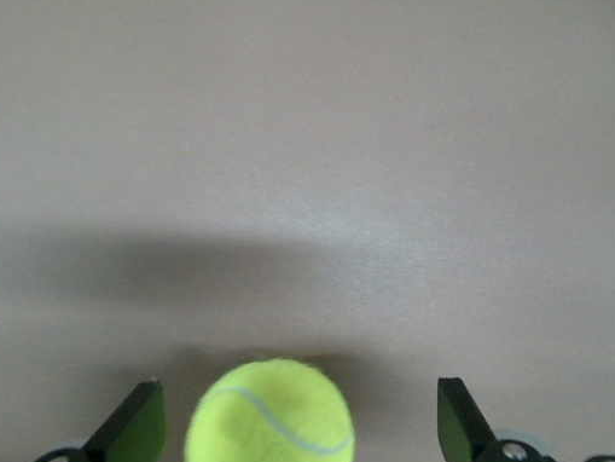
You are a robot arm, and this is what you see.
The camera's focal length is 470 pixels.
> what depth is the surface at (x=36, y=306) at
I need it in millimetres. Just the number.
211
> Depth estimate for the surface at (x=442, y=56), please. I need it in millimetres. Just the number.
234
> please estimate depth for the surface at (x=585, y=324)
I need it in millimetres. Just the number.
228
